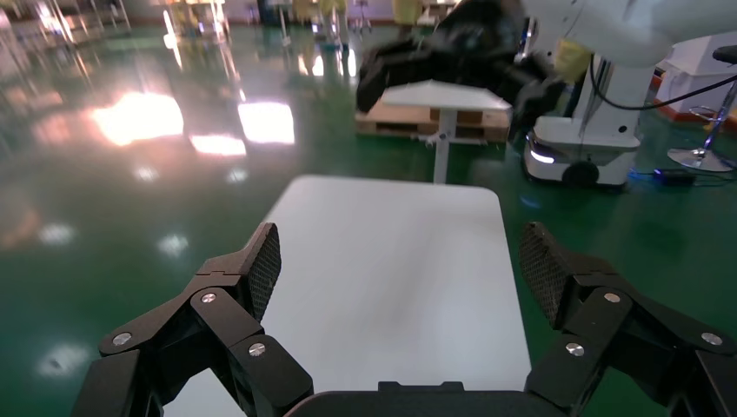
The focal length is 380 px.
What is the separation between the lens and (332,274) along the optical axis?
71.5 centimetres

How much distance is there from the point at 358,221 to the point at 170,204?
1.58 m

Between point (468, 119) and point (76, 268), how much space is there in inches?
87.62

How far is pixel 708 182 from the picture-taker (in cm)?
216.7

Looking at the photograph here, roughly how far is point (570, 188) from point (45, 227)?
2703 mm

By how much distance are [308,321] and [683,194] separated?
233.5 cm

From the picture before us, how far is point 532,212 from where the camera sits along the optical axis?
1856 millimetres

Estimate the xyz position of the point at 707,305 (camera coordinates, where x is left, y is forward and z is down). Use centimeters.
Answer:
(-127.3, 141.3, 34.8)

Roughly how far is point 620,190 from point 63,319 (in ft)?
8.75

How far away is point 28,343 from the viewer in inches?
52.30

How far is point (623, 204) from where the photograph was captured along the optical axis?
1.95m

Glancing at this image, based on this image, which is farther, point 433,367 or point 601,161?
point 601,161

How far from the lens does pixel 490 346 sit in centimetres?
58.6

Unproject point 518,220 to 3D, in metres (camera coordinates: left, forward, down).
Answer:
(-0.710, 1.799, 0.034)

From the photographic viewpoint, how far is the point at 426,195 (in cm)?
92.8

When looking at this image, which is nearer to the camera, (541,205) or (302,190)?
(302,190)

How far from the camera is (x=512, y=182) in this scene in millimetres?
2072

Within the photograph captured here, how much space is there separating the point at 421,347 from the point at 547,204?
1590 millimetres

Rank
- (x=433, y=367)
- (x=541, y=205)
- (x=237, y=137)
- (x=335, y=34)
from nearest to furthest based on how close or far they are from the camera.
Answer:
1. (x=433, y=367)
2. (x=541, y=205)
3. (x=237, y=137)
4. (x=335, y=34)

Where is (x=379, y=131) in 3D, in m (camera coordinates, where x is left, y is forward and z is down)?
(-0.072, 2.741, -0.591)

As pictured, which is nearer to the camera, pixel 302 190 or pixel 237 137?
pixel 302 190

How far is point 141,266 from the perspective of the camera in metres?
1.65

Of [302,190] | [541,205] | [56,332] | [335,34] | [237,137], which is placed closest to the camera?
[302,190]
